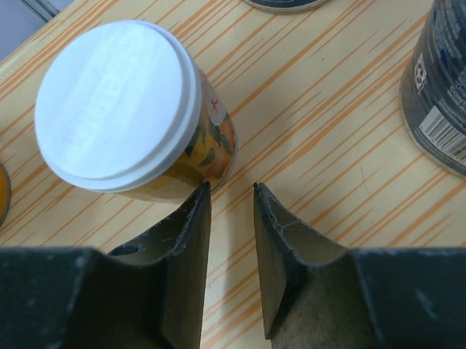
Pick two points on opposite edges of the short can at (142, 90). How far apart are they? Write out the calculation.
True size: about 5.8 cm
Edges: (125, 194), (153, 24)
Size in pixels = sqrt((153 - 125)^2 + (194 - 24)^2) = 172 px
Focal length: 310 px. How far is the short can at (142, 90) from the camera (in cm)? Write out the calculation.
Distance from the camera = focal length * true size / size in pixels = 310 * 5.8 / 172 = 10.5 cm
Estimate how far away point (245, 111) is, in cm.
17.7
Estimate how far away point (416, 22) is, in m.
0.16
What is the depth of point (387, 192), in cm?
14.8
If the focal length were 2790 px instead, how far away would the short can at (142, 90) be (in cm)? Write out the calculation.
Distance from the camera = focal length * true size / size in pixels = 2790 * 5.8 / 172 = 94.1 cm
